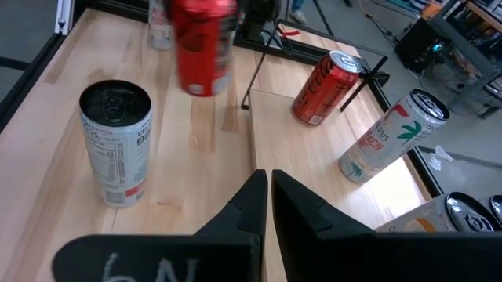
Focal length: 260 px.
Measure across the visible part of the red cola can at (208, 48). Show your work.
Actual size ≈ 5.5 cm
Endpoints: (176, 48), (230, 48)
Apparent size = 230 - 176 = 54 px
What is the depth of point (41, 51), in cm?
41.7
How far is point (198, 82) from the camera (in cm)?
27.9
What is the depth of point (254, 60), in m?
0.617
